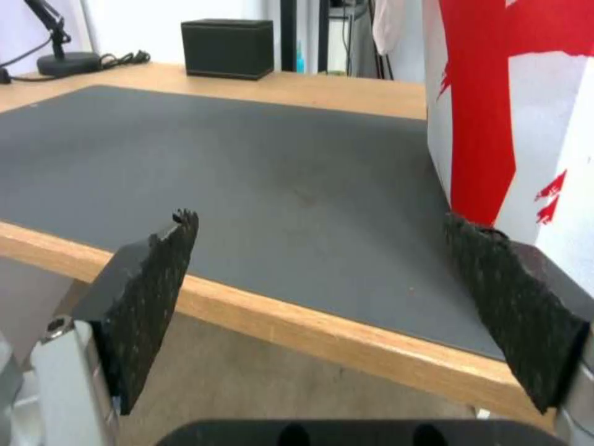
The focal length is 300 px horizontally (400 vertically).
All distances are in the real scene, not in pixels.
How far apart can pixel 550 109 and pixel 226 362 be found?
1114mm

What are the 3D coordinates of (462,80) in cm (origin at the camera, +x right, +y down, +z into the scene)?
(11.7, -7.6, 21.0)

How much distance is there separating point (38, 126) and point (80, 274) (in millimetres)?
344

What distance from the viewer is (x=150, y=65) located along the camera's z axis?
2.827 ft

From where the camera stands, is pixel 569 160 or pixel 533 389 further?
pixel 569 160

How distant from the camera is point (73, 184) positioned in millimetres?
347

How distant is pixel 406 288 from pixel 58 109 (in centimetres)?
63.1

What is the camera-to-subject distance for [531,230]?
18.3cm

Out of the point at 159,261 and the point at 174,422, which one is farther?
the point at 174,422

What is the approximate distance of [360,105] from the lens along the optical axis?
22.90 inches

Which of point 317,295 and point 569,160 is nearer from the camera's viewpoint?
point 569,160

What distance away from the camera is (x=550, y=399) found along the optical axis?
7.9cm

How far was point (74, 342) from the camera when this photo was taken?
0.07 metres

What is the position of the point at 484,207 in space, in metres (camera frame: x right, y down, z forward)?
(0.131, -0.008, 0.208)

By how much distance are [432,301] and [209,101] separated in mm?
496

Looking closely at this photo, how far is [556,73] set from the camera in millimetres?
159

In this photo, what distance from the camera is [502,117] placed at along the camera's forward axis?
18.6 centimetres

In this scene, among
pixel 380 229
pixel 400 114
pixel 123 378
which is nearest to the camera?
pixel 123 378

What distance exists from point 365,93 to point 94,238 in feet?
1.78

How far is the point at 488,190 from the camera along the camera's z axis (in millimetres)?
203

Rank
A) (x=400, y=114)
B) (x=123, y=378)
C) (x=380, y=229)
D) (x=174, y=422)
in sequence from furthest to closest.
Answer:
(x=174, y=422) → (x=400, y=114) → (x=380, y=229) → (x=123, y=378)

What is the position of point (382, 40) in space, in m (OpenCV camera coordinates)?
(0.084, -0.136, 0.296)

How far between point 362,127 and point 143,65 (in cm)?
72.0
